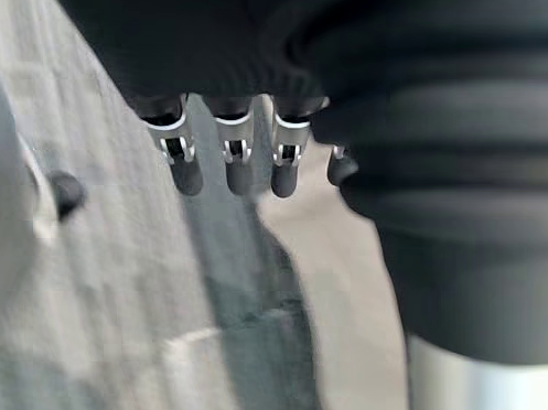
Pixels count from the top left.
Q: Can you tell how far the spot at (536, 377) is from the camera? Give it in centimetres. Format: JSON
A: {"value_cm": 6.5}
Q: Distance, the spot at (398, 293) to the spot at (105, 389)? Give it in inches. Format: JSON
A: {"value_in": 24.9}
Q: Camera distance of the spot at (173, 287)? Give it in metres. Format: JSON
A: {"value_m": 0.602}
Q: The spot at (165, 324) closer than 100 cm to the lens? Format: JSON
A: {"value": true}
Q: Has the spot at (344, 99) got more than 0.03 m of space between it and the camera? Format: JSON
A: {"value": true}
